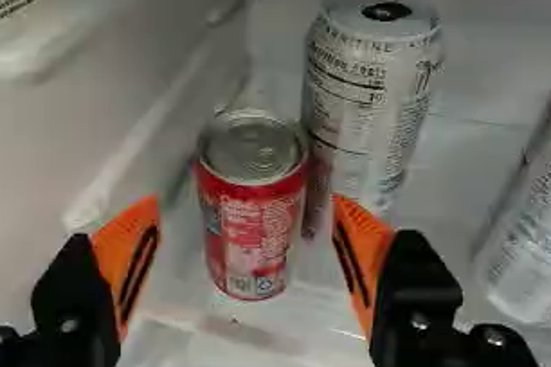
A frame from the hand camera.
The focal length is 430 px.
Operator: Looking at this photo, what's the depth of the small red can at [251, 202]? Report lengths in millimeters. Just the number.
Robot: 202
Operator: Looking at this photo, what's the depth of the tall silver can at [366, 105]? Report lengths in millimeters. Just the number.
Robot: 201
Operator: For my lab report, what is the width of the small red can at [251, 202]? Report lengths in millimeters. Just the number.
Robot: 52
